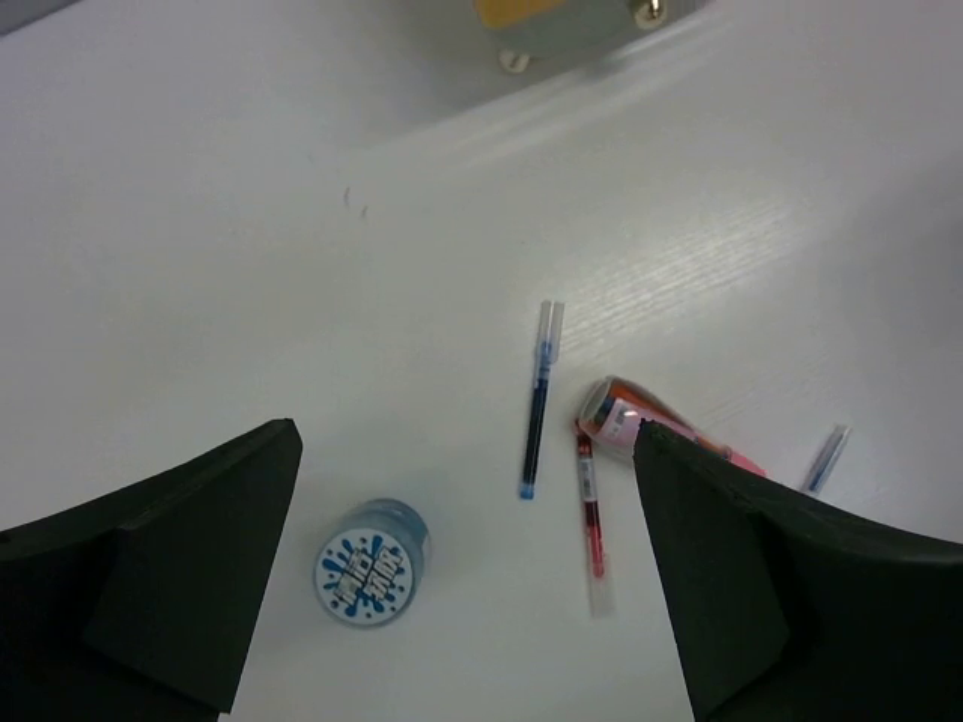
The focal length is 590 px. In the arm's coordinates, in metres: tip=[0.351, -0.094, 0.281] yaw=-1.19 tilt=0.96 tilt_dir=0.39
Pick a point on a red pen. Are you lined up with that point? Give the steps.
Red pen: at (599, 585)
Where the gripper would land if it went straight down: (484, 422)
Gap right in the image ~ 0.080 m
Gap up in the image ~ -0.117 m
Image right, in the arm's axes = (cos(yaw), sin(yaw)) = (cos(-1.19), sin(-1.19)) = (0.372, -0.928)
Image up, in the arm's axes = (-sin(yaw), cos(yaw)) = (0.928, 0.372)
Move = gap right * image right + gap up * image up = 0.080 * (0.372, -0.928) + (-0.117) * (0.928, 0.372) = (-0.079, -0.118) m
Goal = tip + move = (0.351, -0.094) + (-0.079, -0.118) = (0.272, -0.212) m
Length of the move = sqrt((-0.079)**2 + (-0.118)**2) = 0.142 m
Lined up (within 0.02 m)? 0.142 >= 0.02, so no
